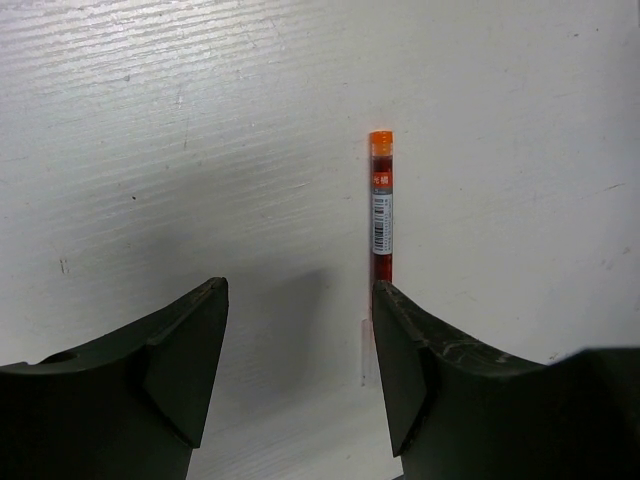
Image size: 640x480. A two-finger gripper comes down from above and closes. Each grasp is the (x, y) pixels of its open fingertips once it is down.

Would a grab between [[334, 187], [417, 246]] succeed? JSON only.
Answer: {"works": false, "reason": "slips"}

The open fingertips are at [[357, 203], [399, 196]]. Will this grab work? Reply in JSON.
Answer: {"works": true}

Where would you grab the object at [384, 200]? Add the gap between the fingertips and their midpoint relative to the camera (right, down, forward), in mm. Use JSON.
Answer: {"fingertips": [[349, 209], [407, 200]], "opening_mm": 31, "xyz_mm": [32, -19, 190]}

